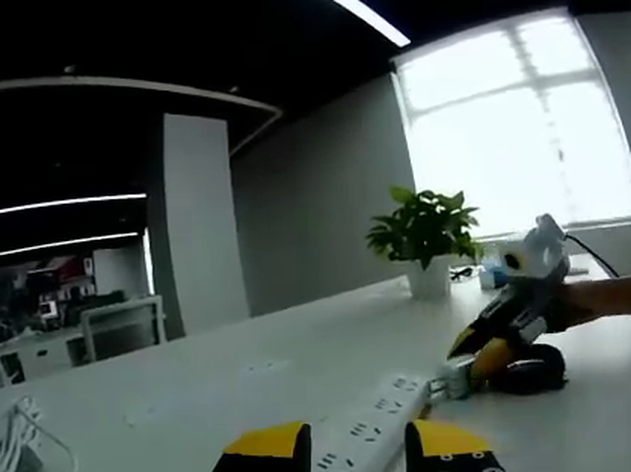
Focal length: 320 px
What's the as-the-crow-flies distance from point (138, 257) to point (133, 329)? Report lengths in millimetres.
4195
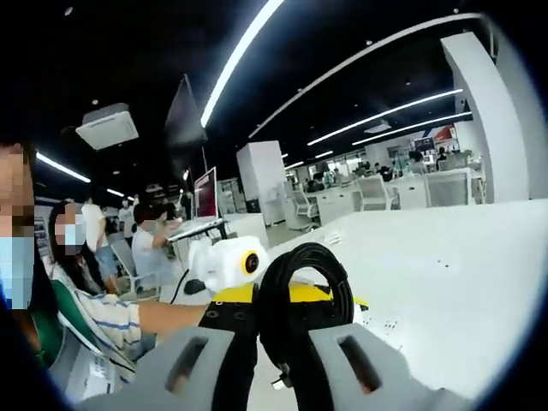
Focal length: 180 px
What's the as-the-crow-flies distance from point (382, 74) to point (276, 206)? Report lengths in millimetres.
4161
